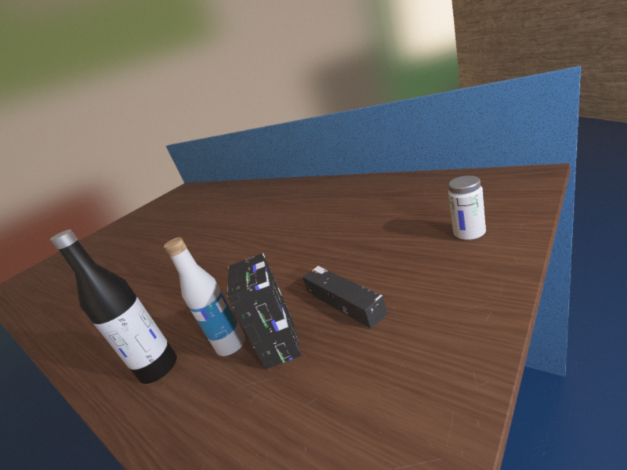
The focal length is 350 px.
Query: Out of the surface at 565,100 and the bottle located at 205,301, which is closer in?
Result: the bottle located at 205,301
Query: What's the camera depth reading for the box located at 346,296?
Result: about 609 millimeters
Query: Is the camera more than 2000 millimeters away from the surface at 243,150? Answer yes or no.
Result: no
Query: How far does the jar located at 467,207 lie from the point of view of this shot?
Result: about 674 millimeters
